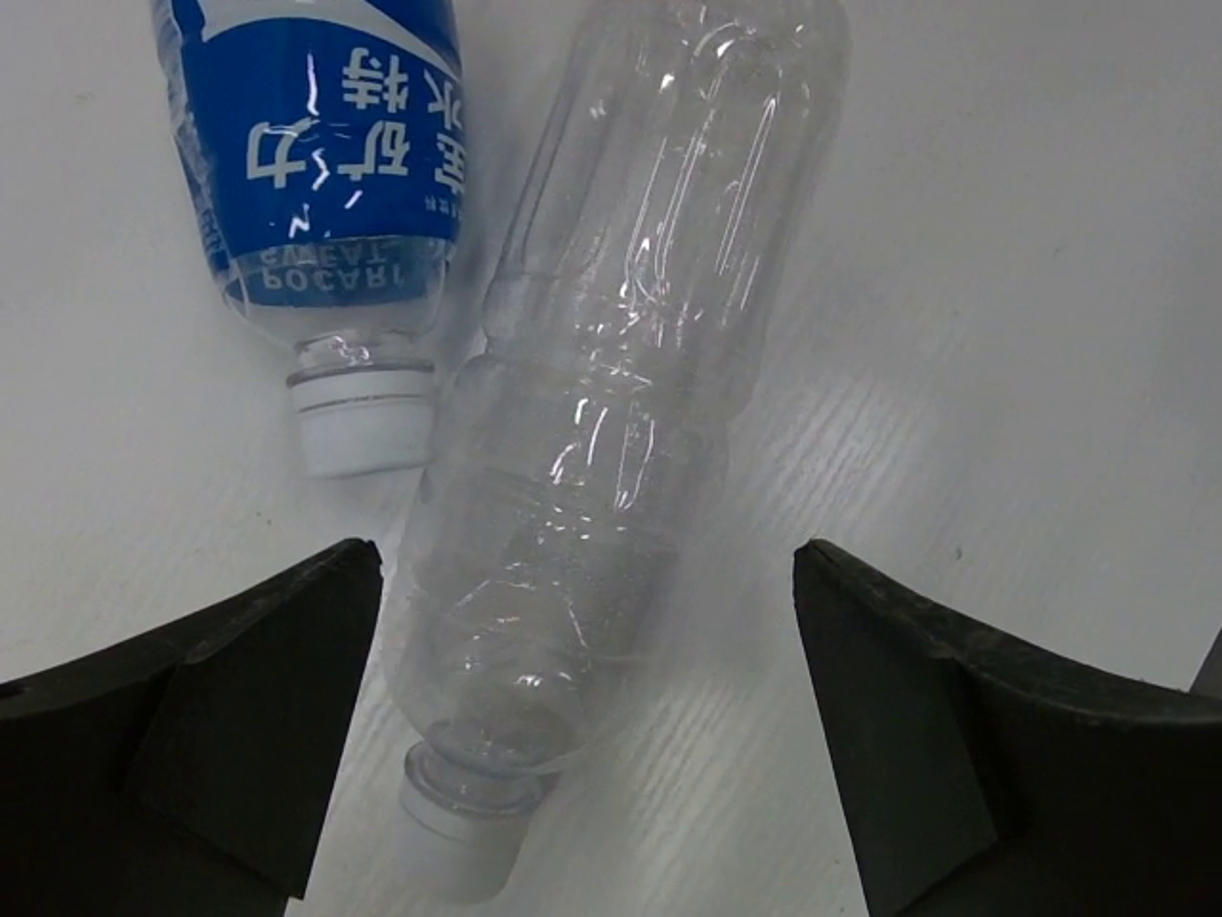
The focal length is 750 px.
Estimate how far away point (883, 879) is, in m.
0.102
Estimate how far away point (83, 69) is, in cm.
19.8
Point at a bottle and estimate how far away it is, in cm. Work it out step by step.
Location: (316, 109)
Opposite edges: (204, 244), (461, 209)
Span in pixels = √((461 − 204)² + (244 − 209)²) = 259 px
True span ≈ 5.3 cm
Distance = focal length × true span ÷ span in pixels = 750 × 5.3 ÷ 259 = 15.3 cm
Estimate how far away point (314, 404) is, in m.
0.158
